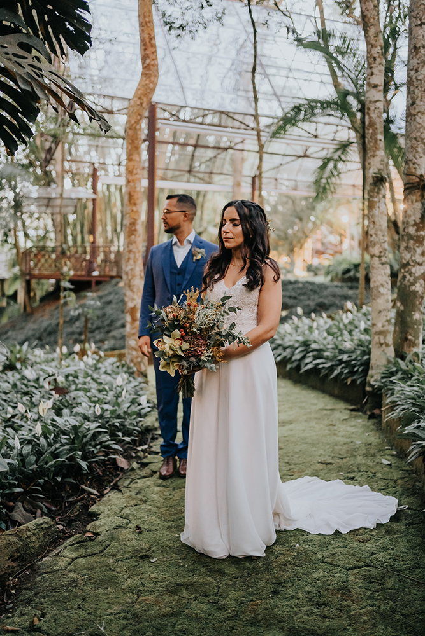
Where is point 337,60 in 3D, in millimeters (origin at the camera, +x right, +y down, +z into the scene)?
(2030, -4190, 8008)

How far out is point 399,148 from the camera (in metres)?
8.77

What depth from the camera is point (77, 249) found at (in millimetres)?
17938

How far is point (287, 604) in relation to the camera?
2.32m

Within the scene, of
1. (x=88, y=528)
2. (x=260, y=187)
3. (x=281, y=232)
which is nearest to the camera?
(x=88, y=528)

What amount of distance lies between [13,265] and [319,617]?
1955cm

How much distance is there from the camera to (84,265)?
1669 centimetres

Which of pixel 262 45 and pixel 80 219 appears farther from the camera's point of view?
pixel 80 219

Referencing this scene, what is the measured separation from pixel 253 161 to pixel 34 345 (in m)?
10.2

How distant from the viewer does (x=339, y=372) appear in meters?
6.39

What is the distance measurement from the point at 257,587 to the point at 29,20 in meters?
3.54

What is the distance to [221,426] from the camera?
2.90 meters

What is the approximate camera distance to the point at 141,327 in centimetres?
408

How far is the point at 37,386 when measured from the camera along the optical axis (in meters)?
5.52

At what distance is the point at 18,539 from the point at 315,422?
11.4 ft

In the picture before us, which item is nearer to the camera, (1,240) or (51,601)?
(51,601)

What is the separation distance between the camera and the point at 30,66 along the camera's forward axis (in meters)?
2.44

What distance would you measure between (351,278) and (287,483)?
38.8 feet

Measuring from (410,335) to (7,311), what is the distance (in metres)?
16.6

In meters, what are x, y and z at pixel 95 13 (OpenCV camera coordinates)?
(-2.37, -6.22, 10.02)

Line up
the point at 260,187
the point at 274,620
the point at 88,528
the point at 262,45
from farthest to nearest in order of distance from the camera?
1. the point at 262,45
2. the point at 260,187
3. the point at 88,528
4. the point at 274,620

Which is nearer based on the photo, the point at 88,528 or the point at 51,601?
the point at 51,601

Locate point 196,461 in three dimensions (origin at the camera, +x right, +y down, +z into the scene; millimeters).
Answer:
(-93, 840, 2879)
